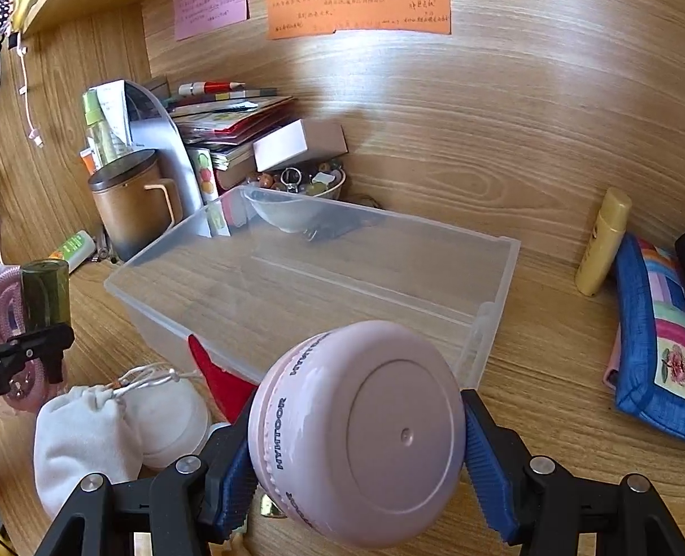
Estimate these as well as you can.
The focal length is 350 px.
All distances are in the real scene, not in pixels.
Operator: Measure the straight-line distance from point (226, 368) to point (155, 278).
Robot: 6.3 inches
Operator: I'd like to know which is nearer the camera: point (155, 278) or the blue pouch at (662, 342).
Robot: The blue pouch at (662, 342)
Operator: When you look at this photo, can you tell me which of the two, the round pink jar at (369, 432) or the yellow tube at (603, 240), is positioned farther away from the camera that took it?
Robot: The yellow tube
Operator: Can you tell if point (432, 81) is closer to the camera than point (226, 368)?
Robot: No
